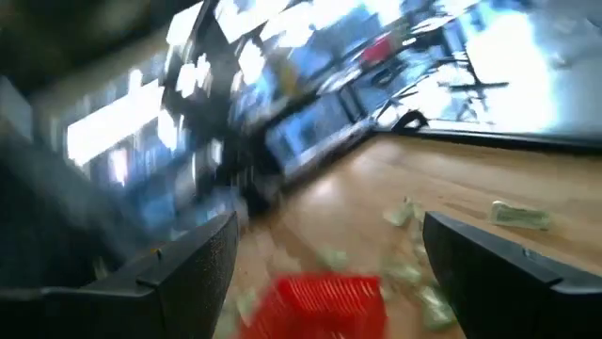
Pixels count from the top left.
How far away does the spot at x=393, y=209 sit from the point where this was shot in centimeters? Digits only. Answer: 48
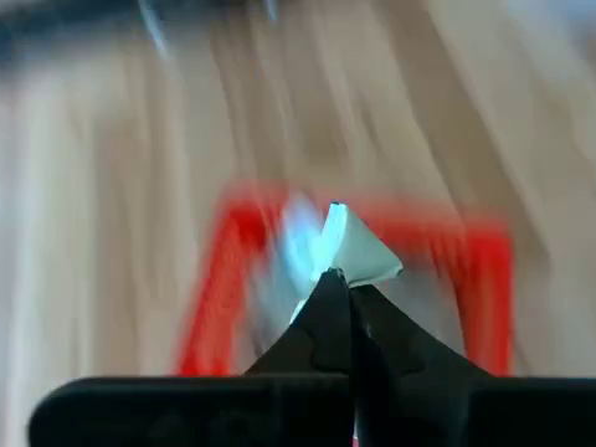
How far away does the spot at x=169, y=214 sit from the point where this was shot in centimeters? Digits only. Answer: 29
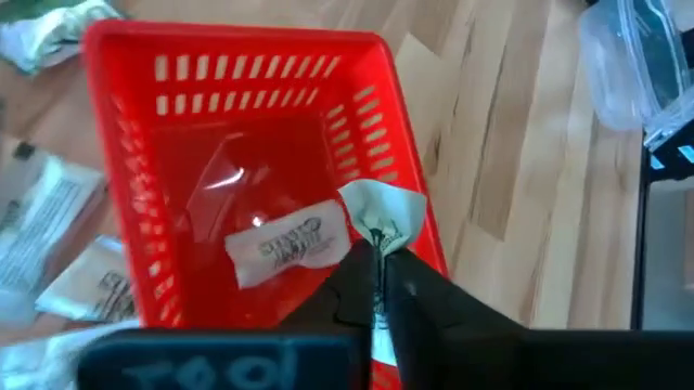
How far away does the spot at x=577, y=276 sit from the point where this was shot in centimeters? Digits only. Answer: 30
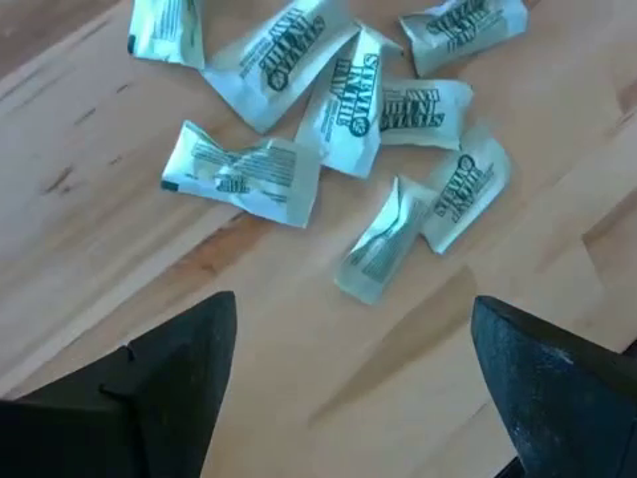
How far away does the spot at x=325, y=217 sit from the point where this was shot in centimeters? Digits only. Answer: 19
